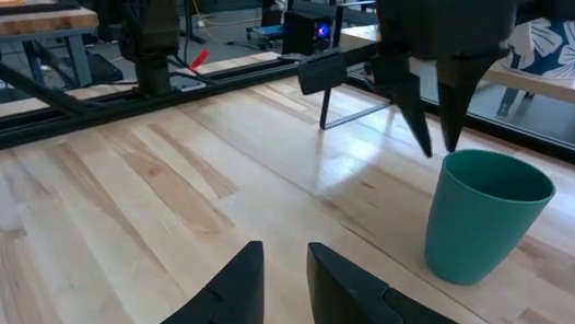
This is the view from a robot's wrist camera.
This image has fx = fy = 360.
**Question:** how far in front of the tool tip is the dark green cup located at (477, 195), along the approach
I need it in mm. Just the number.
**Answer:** 144

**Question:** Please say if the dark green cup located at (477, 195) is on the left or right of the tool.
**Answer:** right

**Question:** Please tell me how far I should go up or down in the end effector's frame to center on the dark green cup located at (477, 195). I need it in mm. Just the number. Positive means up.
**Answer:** -35

